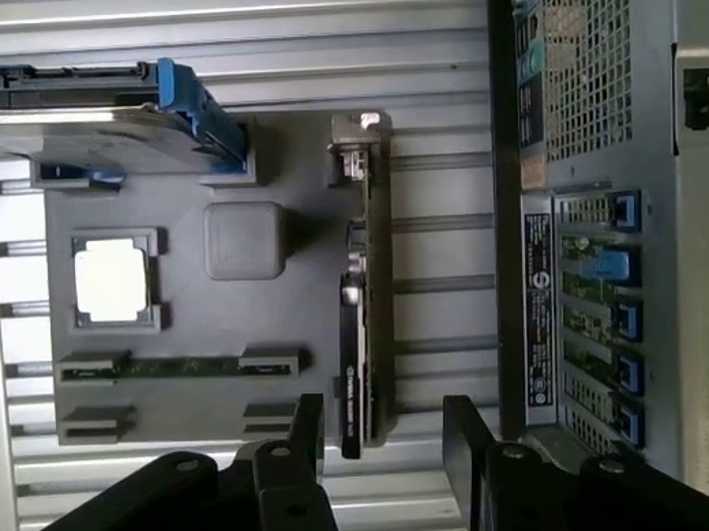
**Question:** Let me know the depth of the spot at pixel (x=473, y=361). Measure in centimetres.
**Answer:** about 34.9 centimetres

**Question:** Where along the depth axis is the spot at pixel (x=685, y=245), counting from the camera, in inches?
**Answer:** about 6.9 inches

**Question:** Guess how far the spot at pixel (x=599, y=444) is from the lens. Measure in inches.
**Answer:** about 11.2 inches

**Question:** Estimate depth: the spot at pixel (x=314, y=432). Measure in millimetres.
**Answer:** about 124 millimetres

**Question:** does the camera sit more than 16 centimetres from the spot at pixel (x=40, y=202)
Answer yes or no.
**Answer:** yes

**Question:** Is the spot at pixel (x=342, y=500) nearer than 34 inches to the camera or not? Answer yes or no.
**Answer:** yes

